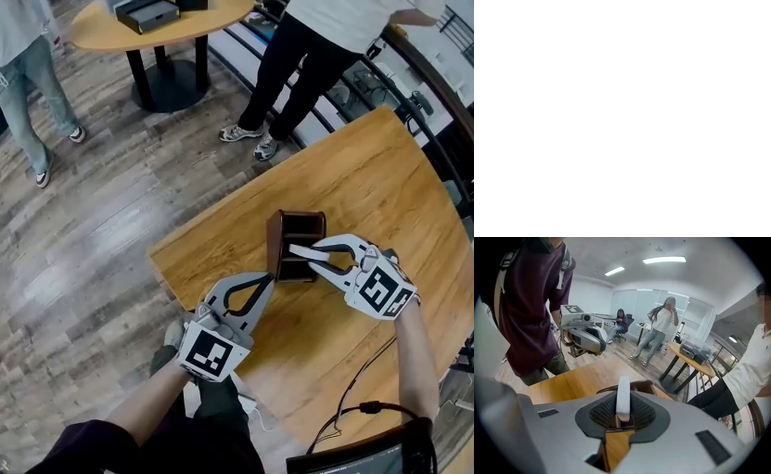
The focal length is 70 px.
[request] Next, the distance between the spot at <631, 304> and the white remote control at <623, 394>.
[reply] 15.0 ft
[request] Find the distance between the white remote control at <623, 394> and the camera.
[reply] 0.3 ft
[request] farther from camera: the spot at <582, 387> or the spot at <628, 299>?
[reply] the spot at <628, 299>
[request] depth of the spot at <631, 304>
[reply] 11.5 ft
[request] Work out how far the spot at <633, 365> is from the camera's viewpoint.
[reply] 5.9 ft
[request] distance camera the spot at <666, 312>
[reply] 3.7 ft
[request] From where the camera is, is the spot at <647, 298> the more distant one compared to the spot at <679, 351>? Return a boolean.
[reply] true
